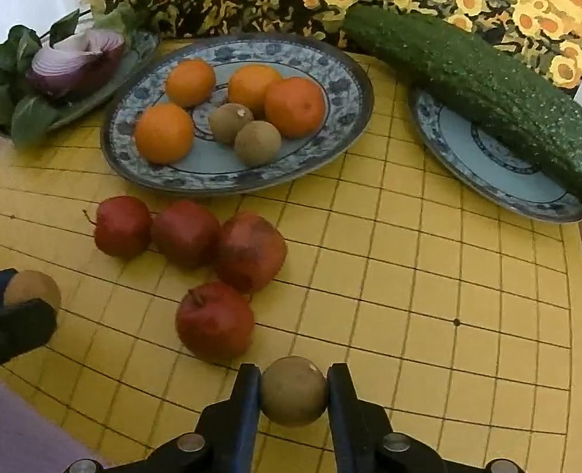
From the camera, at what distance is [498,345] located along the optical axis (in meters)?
0.14

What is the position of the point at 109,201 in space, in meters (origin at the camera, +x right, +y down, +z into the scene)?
(-0.089, -0.019, 0.162)

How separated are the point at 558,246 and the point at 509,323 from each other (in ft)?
0.22

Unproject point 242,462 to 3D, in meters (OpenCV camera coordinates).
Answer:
(-0.012, 0.053, 0.072)

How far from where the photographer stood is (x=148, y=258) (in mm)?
174

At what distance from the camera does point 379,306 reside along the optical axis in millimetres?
156

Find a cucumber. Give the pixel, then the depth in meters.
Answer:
(517, 107), 0.167 meters

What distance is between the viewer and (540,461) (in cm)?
10.9

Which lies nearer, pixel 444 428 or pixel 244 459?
pixel 244 459

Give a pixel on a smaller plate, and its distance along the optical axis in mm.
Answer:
[500, 183], 189 mm

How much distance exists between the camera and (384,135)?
0.22 m

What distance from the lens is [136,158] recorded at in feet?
0.66

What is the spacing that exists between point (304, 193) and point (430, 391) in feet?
0.38

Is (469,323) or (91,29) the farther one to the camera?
(91,29)

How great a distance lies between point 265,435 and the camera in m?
0.13

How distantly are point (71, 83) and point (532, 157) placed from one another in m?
0.32

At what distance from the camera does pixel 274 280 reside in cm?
16.4

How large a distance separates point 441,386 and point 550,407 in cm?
6.2

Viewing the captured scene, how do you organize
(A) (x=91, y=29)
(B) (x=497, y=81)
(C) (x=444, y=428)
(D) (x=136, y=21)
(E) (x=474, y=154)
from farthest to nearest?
(D) (x=136, y=21)
(A) (x=91, y=29)
(E) (x=474, y=154)
(B) (x=497, y=81)
(C) (x=444, y=428)
